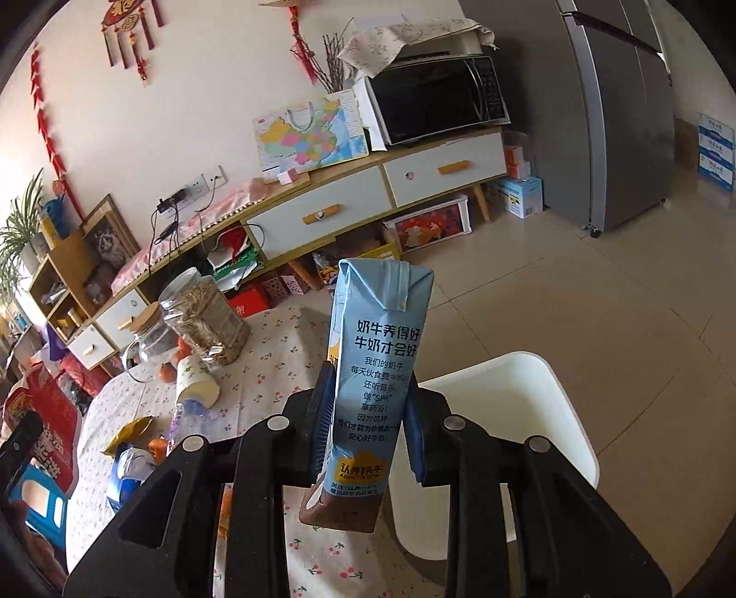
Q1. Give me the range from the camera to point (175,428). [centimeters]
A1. 26.2

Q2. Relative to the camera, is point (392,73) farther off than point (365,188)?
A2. No

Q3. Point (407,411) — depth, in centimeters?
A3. 9.3

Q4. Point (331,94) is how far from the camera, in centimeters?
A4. 84.4

